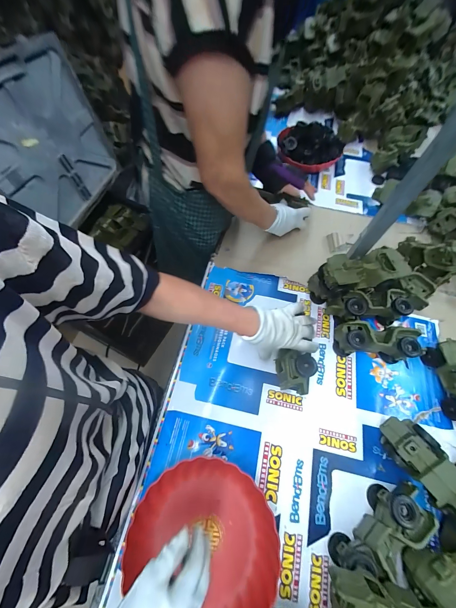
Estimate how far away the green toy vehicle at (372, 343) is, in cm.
54.9
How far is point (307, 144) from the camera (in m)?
0.821
